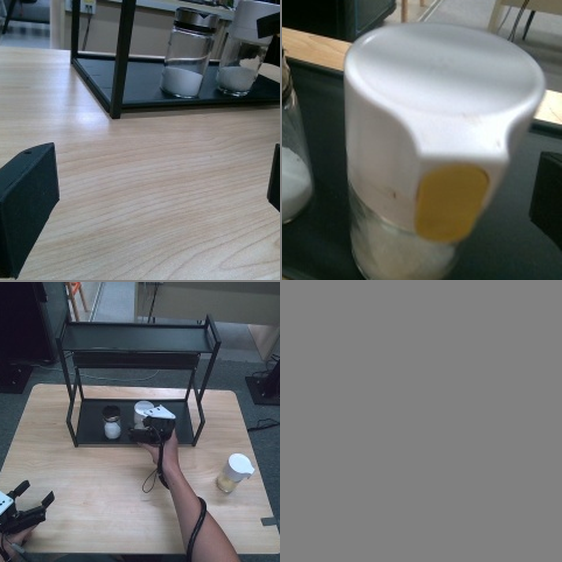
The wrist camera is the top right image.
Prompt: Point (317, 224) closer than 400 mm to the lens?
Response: yes

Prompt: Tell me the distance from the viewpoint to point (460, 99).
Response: I'd estimate 80 mm.

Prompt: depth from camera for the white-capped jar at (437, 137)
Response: The white-capped jar at (437, 137) sits about 67 mm away.

